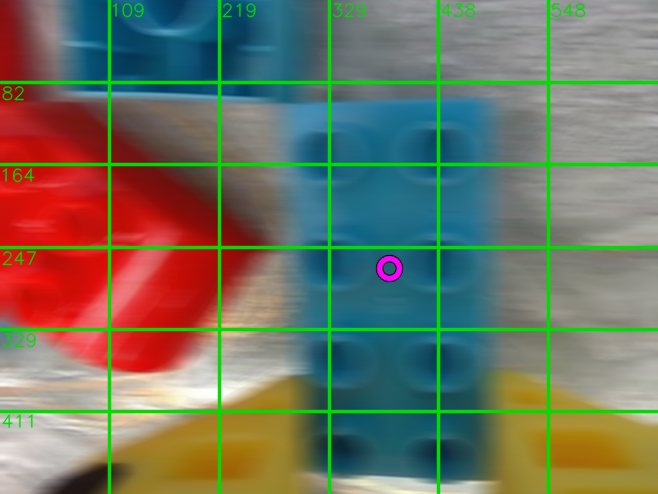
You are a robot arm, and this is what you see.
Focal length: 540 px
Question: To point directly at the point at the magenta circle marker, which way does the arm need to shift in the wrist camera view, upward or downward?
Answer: To aim directly at the point at the magenta circle marker, the end effector must shift, in its own camera frame, up.

